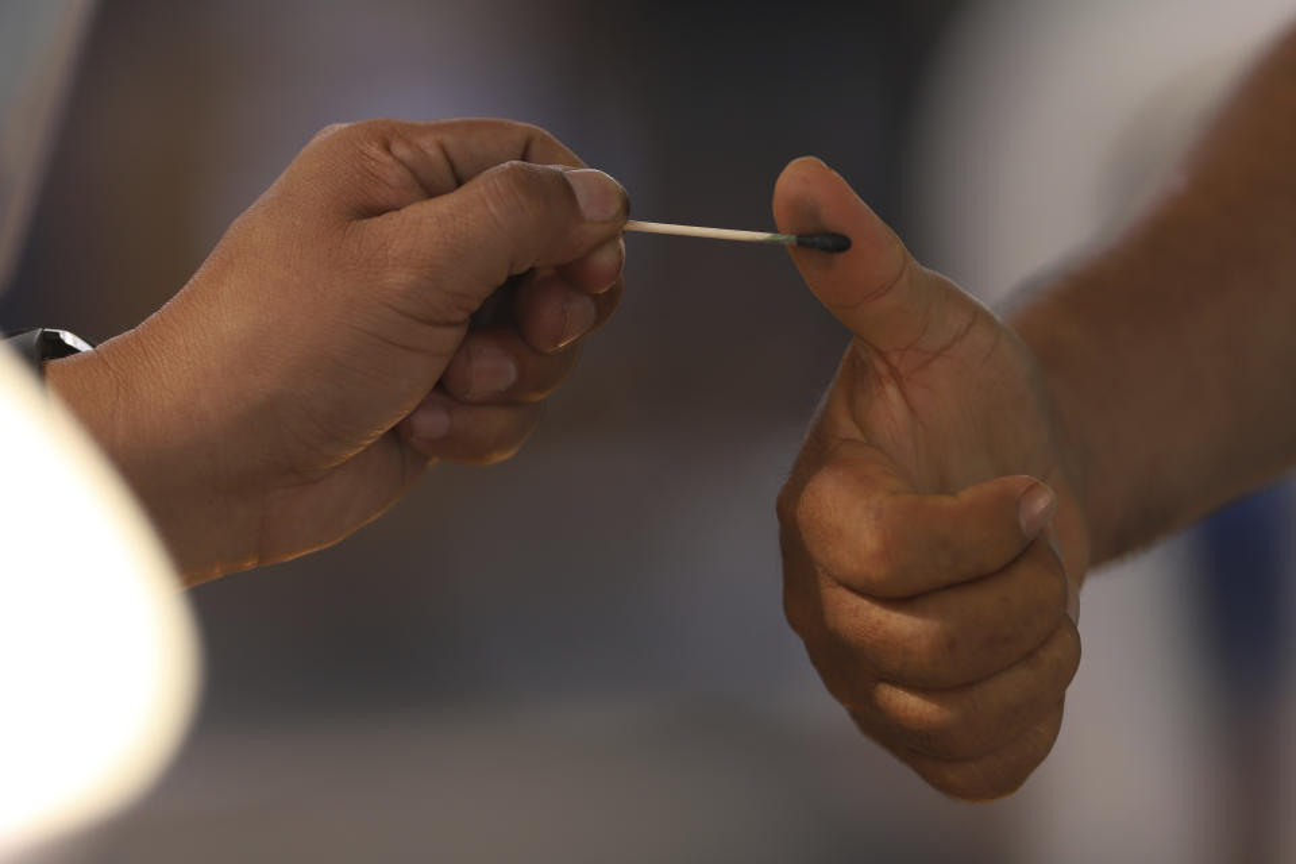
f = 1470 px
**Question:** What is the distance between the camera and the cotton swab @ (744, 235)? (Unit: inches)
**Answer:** 11.6 inches

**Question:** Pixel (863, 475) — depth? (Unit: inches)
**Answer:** 12.2 inches

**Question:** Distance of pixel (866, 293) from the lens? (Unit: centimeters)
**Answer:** 30.8 centimeters

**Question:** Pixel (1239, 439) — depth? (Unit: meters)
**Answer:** 0.397 meters

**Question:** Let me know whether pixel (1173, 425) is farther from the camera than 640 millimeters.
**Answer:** no

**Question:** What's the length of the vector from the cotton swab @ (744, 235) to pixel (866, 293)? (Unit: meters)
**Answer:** 0.032 meters

